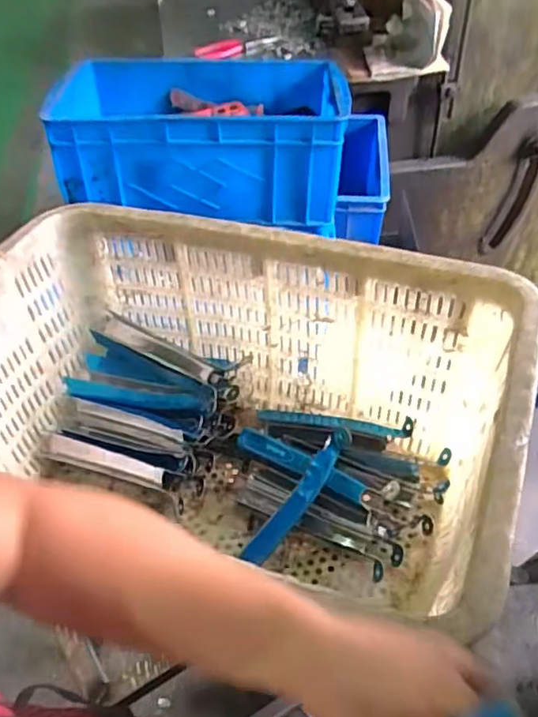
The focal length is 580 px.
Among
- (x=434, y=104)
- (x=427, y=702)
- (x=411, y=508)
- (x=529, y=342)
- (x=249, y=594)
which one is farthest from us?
(x=434, y=104)

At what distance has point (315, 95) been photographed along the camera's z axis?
111.8 centimetres

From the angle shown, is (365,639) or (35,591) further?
(35,591)

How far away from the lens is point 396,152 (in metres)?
1.45

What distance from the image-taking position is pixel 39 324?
726 mm

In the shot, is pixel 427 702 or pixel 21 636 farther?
pixel 21 636

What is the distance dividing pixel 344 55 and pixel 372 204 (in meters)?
0.34

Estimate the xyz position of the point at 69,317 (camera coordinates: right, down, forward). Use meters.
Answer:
(-0.261, -0.045, 0.764)

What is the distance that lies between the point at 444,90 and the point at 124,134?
29.56 inches

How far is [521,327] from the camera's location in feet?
1.74

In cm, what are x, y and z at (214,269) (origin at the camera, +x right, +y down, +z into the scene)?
(-6.7, -9.6, 71.3)

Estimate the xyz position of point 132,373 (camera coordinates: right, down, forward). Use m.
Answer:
(-0.185, 0.027, 0.780)

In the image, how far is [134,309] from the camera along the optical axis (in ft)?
2.60

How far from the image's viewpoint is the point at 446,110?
1.35 m

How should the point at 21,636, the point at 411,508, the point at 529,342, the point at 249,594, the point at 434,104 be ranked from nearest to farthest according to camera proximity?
the point at 249,594, the point at 529,342, the point at 21,636, the point at 411,508, the point at 434,104

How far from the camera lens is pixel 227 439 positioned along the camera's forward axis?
752 mm

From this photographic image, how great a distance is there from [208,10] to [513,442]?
127.1 centimetres

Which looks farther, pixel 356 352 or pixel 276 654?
pixel 356 352

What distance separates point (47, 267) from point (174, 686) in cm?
85.0

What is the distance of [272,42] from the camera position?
1249 millimetres

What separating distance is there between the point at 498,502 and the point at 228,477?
1.355 feet

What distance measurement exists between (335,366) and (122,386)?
27.8 cm

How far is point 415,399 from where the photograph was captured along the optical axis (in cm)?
72.0
